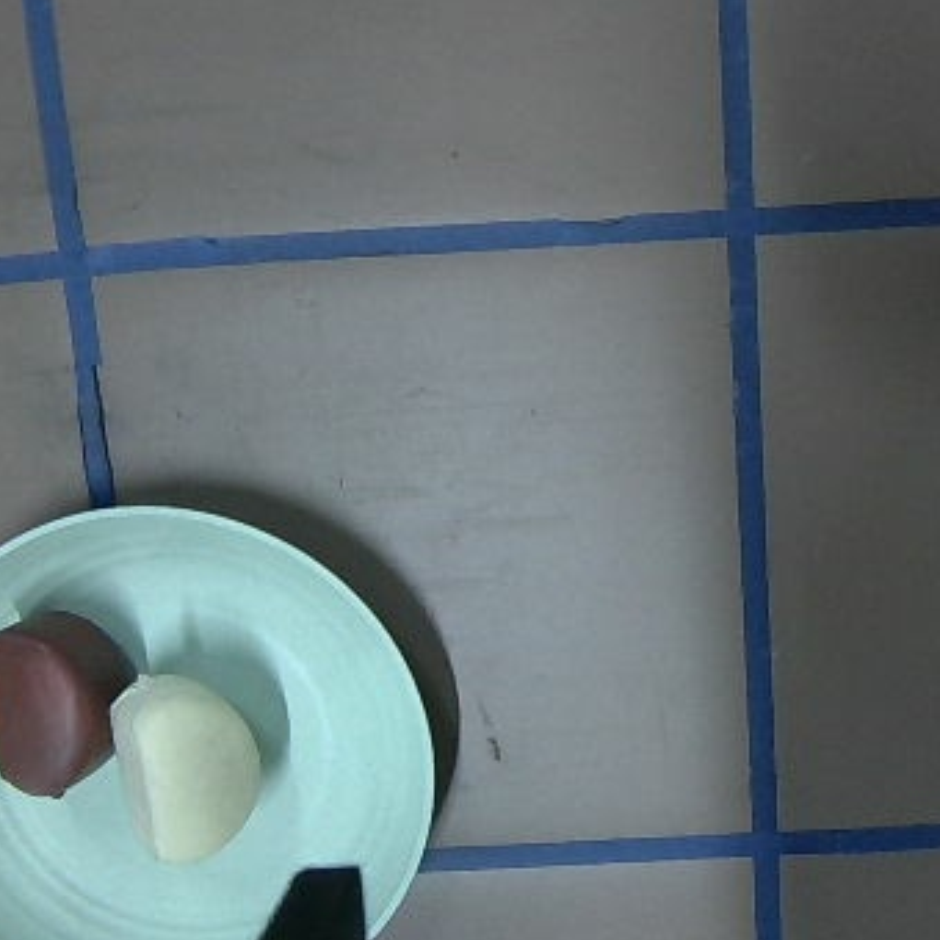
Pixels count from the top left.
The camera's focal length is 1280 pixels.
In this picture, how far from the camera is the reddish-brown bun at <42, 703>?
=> 17.7 inches.
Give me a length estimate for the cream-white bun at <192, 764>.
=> 2.6 inches.
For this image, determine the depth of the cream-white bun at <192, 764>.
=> 17.6 inches.
